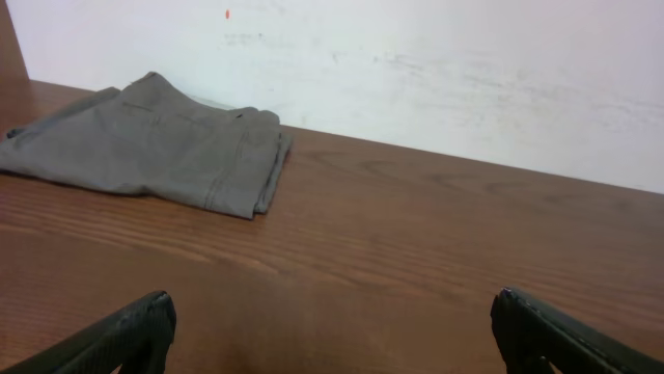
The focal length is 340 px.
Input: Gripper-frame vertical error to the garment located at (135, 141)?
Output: down 0.061 m
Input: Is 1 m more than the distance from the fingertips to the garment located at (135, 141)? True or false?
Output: true
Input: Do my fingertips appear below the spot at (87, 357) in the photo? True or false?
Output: false
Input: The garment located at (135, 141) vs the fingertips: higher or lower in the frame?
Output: higher
